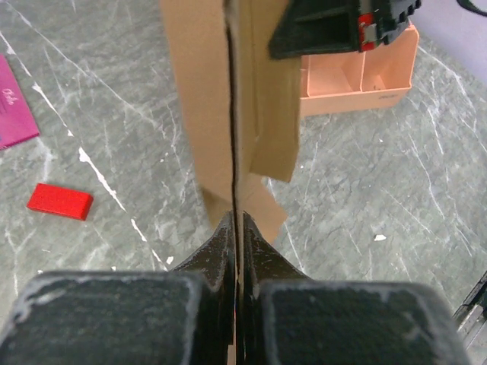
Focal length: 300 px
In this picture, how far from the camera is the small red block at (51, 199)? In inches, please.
It's about 12.5in away.
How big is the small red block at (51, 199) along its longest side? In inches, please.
Estimated 2.4in.
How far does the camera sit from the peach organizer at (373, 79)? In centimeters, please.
Depth: 46.9cm.
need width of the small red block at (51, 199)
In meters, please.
The small red block at (51, 199): about 0.030m.
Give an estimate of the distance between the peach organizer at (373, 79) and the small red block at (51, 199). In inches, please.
The distance is about 18.7in.
